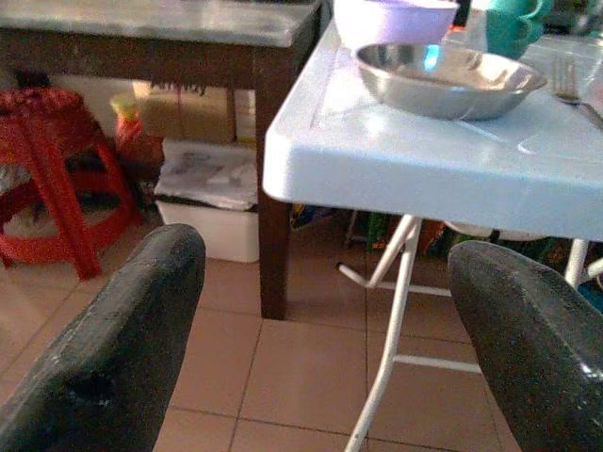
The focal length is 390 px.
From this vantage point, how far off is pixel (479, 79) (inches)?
14.1 inches
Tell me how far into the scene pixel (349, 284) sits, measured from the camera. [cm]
112.3 centimeters
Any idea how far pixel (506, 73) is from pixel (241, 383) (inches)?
31.4 inches
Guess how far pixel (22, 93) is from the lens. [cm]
100.1 centimeters
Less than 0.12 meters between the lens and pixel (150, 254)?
Yes
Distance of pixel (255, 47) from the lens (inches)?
23.4 inches
